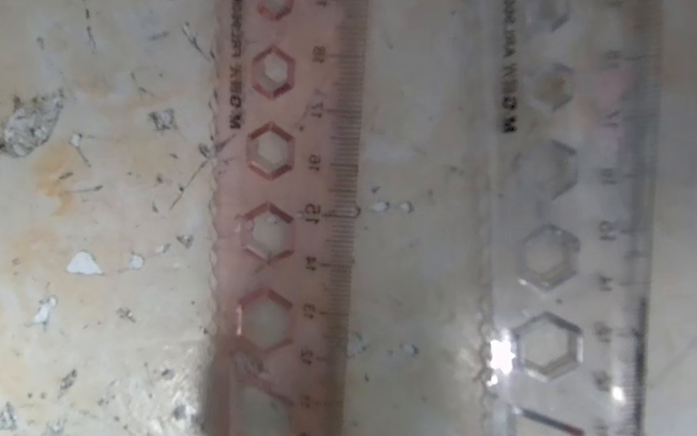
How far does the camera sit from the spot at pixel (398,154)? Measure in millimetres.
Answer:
about 100mm
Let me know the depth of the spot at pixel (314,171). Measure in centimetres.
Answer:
about 10.0cm
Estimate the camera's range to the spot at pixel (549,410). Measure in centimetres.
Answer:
about 11.0cm
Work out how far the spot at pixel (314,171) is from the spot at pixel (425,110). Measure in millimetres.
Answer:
about 25mm
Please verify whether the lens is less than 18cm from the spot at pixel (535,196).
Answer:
yes
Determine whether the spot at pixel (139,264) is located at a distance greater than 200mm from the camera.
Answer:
no
